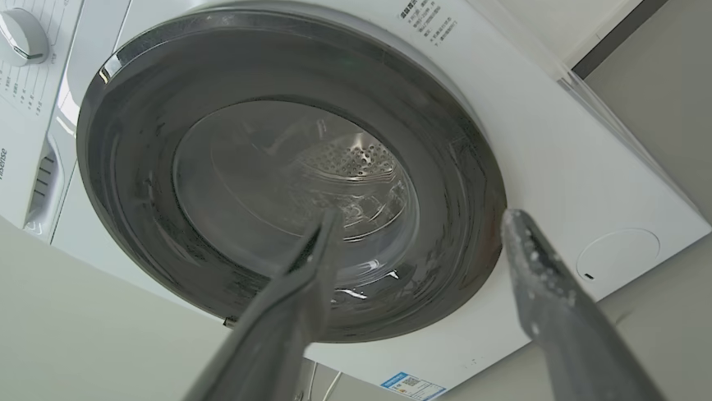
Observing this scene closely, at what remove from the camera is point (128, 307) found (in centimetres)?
123.1

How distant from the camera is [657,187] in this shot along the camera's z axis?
0.44m

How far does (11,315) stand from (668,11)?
1831mm

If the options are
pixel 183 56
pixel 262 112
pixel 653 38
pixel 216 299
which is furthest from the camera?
pixel 653 38

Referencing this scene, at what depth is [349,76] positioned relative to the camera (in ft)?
1.19

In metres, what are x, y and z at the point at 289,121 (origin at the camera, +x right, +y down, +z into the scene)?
(-0.076, -0.092, 0.481)

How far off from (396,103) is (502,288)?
34.9 centimetres

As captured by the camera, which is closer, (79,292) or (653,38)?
(653,38)

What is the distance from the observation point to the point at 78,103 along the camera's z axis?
0.49m

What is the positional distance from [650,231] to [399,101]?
15.31 inches

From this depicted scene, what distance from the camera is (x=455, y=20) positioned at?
0.36 m

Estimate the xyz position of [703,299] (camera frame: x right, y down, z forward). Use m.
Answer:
(0.458, 0.133, 0.466)

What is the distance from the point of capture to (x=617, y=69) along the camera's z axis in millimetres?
848

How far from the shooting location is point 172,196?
1.726 ft

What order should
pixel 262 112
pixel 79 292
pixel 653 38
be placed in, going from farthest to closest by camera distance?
pixel 79 292, pixel 653 38, pixel 262 112

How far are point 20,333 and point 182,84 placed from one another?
48.23 inches

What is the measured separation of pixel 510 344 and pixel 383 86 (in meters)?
0.52

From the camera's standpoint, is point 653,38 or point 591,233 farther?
point 653,38

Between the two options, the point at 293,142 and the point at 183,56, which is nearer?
the point at 183,56

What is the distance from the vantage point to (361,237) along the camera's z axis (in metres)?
0.60

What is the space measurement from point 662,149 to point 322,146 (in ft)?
1.95

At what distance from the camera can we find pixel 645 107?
2.363ft

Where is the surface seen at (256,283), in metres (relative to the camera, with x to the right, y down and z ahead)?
(-0.140, 0.119, 0.599)
